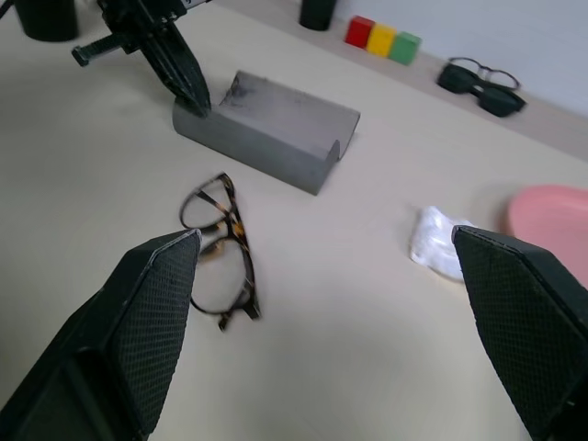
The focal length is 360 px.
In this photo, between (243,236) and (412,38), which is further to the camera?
(412,38)

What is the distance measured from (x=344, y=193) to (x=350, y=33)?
0.38 metres

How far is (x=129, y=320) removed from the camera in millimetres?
63

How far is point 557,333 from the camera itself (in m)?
0.06

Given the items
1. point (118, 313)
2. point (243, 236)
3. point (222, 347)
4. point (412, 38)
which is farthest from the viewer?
point (412, 38)

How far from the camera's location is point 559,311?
62 millimetres

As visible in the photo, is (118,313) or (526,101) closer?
(118,313)

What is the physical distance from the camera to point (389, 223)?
32.1cm

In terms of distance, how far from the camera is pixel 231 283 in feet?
0.82

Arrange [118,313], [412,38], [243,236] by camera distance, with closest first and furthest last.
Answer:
[118,313]
[243,236]
[412,38]

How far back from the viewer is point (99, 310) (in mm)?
63

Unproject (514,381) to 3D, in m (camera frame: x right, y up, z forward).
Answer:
(0.047, -0.034, 0.074)

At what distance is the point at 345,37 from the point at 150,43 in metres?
0.43

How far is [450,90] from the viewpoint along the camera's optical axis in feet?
1.89

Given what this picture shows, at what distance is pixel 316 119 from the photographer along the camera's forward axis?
37.8 cm

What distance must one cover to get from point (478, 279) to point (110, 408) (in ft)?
0.27

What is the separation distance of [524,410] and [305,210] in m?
0.25

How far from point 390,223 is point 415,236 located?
1.13 inches

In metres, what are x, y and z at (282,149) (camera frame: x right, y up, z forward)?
(-0.005, 0.063, 0.319)

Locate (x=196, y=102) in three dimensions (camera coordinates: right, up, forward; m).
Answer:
(-0.081, 0.105, 0.320)

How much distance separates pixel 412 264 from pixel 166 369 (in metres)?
0.25

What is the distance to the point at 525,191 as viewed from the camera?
0.38 m

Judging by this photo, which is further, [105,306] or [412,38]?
[412,38]
